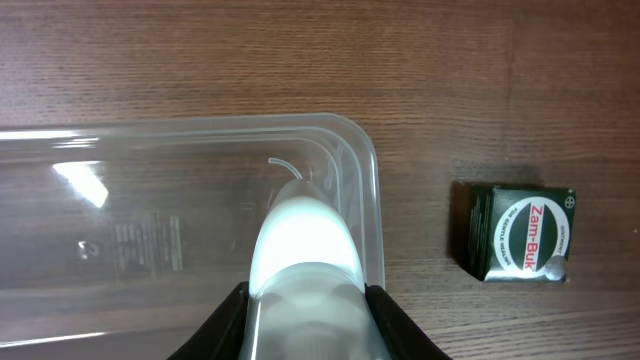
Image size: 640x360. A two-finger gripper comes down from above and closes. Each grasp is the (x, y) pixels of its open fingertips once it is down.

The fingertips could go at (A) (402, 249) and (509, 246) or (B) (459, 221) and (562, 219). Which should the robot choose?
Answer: B

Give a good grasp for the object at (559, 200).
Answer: [[491, 286], [530, 171]]

